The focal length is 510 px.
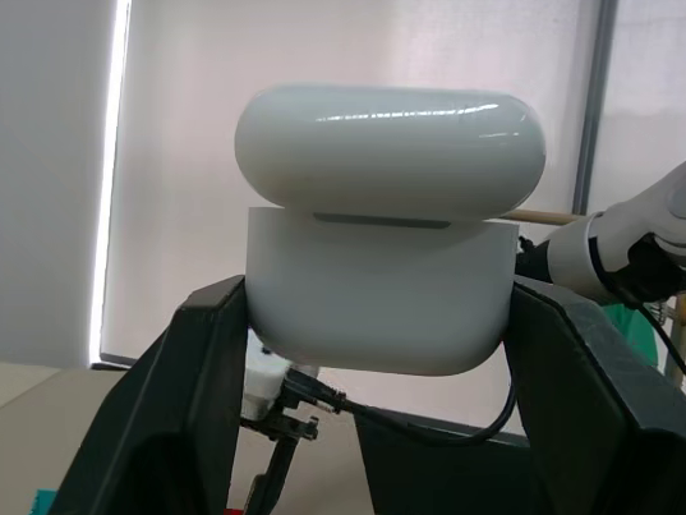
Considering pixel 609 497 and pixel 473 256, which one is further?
pixel 473 256

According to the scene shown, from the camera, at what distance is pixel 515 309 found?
0.09 meters

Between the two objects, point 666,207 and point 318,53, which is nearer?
point 666,207

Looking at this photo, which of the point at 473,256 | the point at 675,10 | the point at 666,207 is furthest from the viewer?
the point at 675,10

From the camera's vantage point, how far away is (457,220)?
8.2 cm

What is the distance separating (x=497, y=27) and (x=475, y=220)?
111.9 centimetres

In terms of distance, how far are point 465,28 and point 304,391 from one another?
3.224 feet

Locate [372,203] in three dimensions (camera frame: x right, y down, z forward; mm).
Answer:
(5, -8, 79)

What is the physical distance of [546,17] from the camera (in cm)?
104.7

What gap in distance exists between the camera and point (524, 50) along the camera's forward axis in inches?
41.61

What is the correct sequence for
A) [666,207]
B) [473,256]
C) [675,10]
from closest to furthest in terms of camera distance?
1. [473,256]
2. [666,207]
3. [675,10]

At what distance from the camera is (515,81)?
41.92 inches

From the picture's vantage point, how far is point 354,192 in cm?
7.8

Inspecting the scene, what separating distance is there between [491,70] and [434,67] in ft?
0.39

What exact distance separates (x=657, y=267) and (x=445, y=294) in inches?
11.06

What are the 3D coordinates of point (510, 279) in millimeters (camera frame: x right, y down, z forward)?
(30, 4, 91)

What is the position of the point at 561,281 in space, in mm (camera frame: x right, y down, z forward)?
(155, 17, 359)

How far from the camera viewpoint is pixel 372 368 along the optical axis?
0.310ft

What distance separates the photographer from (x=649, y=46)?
1.03 m

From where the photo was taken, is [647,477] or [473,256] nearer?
[647,477]

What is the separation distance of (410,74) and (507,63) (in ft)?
0.67

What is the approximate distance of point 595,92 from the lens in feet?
3.45

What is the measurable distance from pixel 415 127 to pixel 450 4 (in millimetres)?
1118
